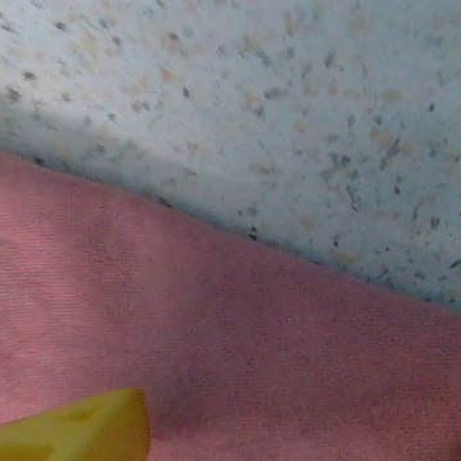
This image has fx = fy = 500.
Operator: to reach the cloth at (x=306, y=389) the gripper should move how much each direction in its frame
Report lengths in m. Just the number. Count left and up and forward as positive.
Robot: (+0.000, +0.000, +0.006)
